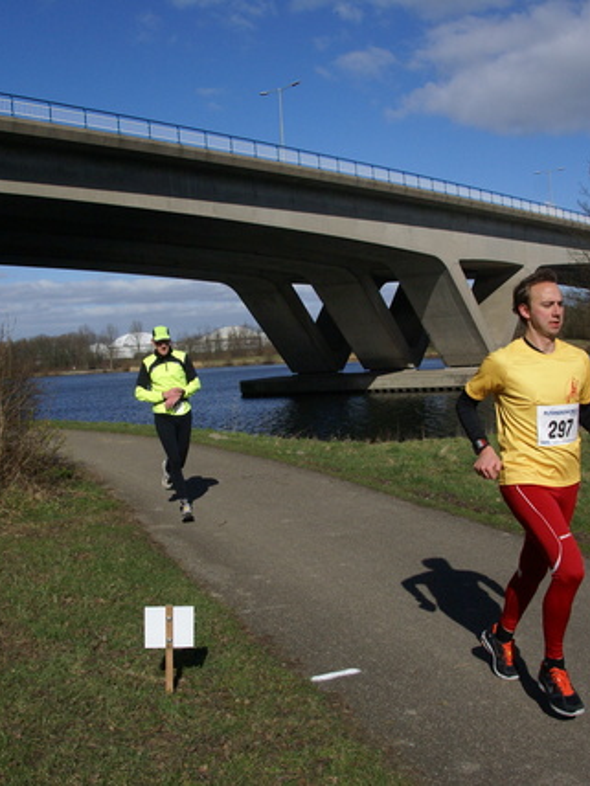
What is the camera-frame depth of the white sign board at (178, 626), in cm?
427.0
